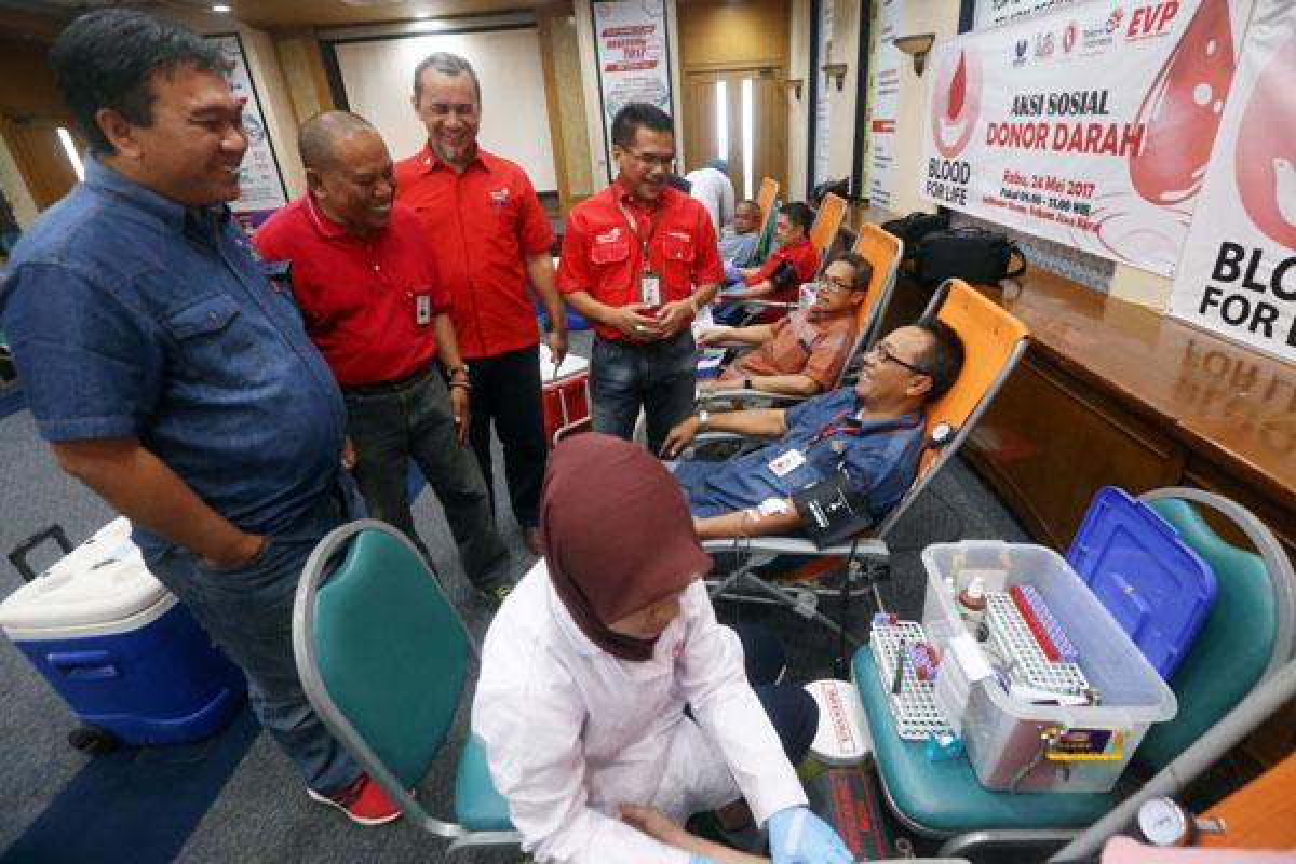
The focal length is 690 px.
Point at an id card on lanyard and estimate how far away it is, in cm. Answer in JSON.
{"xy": [646, 271], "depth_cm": 280.1}
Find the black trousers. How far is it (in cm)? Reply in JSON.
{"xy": [513, 426], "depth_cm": 289.2}
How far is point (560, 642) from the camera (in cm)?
126.7
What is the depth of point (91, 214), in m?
1.344
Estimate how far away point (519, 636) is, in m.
1.288
